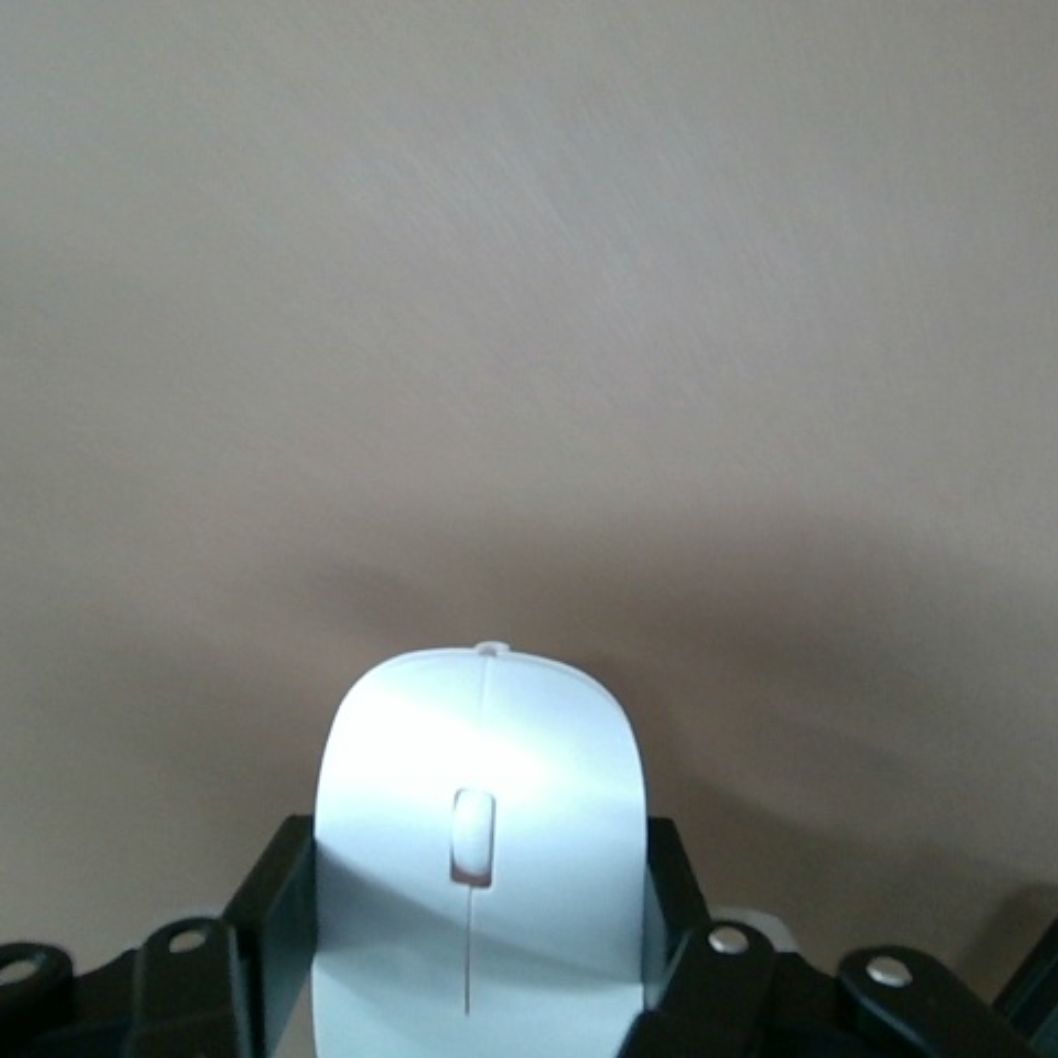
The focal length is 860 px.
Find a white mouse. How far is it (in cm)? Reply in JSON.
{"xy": [483, 803], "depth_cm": 14.1}
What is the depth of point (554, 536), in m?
0.196
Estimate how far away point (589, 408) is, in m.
0.190
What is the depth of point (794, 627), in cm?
19.1
